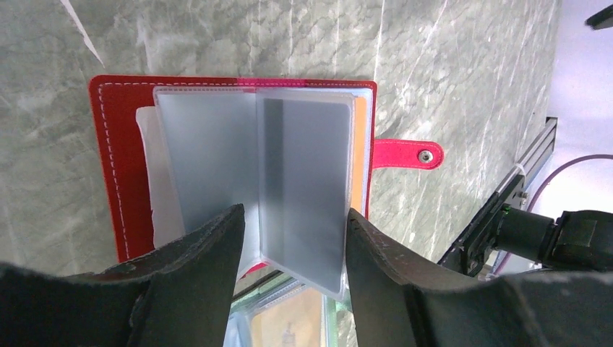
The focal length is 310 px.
Prompt: aligned with the red cover located at (120, 93) within 5 cm? Answer yes or no.
Response: no

